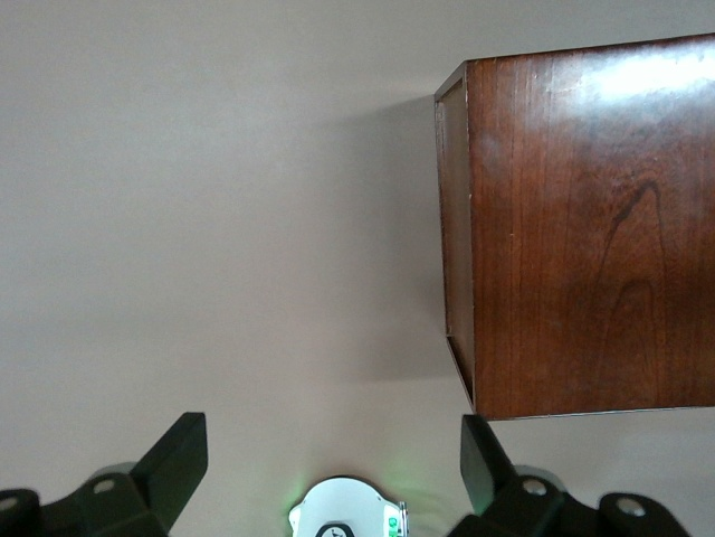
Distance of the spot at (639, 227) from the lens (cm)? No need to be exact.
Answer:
39
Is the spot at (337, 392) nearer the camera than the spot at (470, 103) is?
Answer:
no
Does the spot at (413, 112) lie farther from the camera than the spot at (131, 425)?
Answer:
no
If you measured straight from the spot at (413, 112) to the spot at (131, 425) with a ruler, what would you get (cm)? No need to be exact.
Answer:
66
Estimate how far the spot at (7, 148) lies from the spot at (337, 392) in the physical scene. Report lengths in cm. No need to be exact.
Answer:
59
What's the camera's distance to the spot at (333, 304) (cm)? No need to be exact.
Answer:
64
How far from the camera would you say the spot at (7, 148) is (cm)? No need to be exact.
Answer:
60
